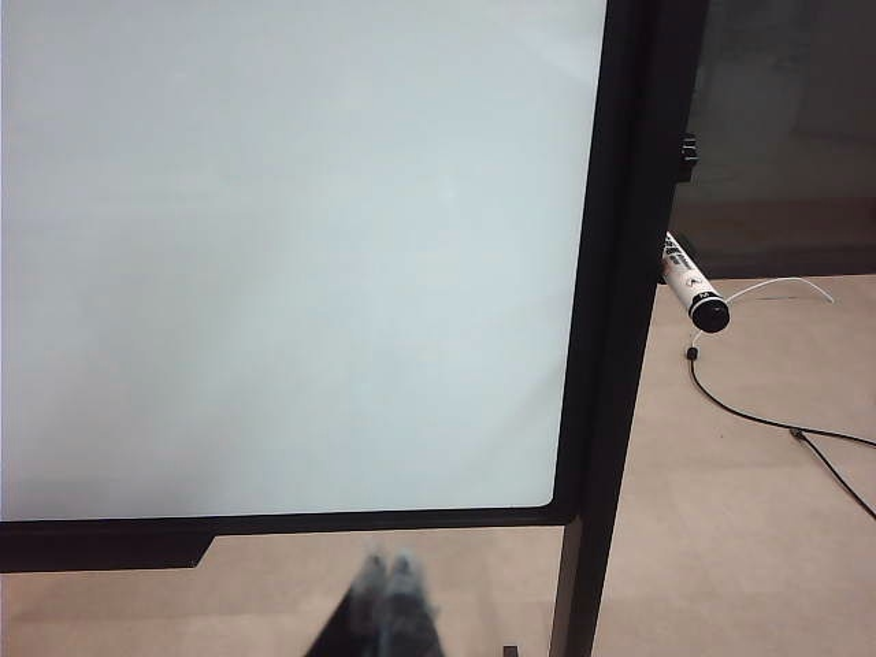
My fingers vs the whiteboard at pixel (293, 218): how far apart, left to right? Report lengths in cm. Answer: left 6.8 cm
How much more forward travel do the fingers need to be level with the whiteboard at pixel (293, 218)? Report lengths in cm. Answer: roughly 21.5 cm
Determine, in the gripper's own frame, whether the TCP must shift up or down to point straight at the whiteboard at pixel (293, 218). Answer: down
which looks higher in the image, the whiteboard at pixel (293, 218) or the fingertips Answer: the whiteboard at pixel (293, 218)
